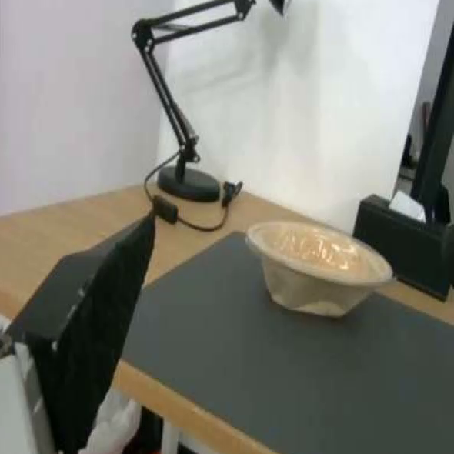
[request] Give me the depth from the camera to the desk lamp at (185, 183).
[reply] 83.4 cm
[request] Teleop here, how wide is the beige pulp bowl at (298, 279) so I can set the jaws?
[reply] 16.8 cm
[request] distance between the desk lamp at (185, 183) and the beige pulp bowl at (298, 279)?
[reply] 42.7 cm
